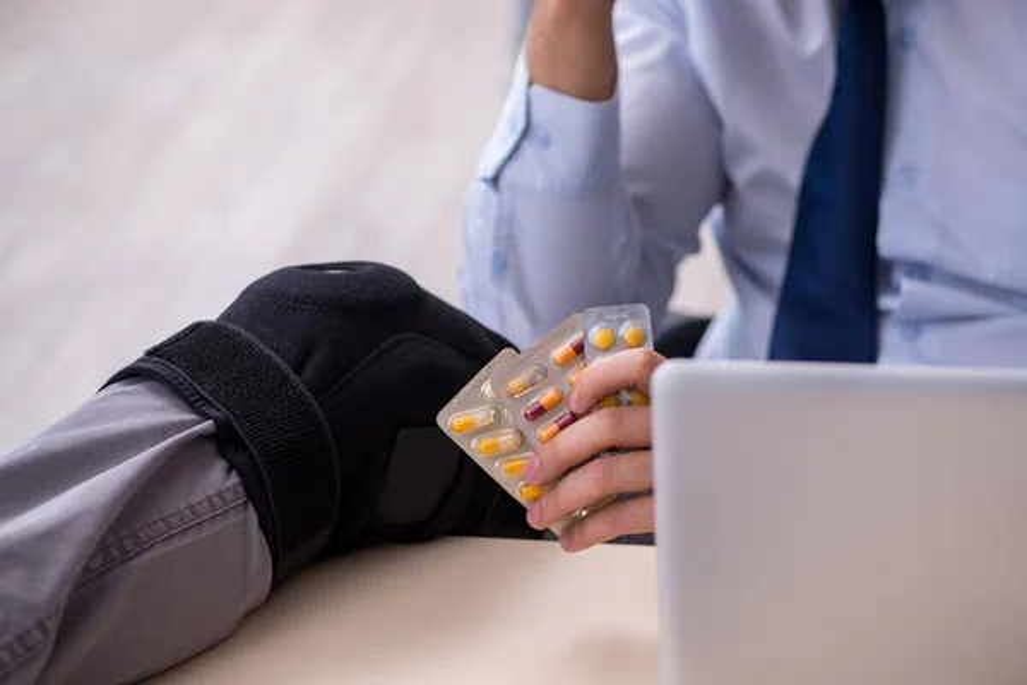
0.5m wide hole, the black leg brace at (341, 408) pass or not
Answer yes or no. Yes.
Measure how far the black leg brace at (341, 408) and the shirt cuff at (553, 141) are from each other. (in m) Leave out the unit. 0.332
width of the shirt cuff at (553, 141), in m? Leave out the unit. 0.063
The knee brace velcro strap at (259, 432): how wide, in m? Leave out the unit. 0.050
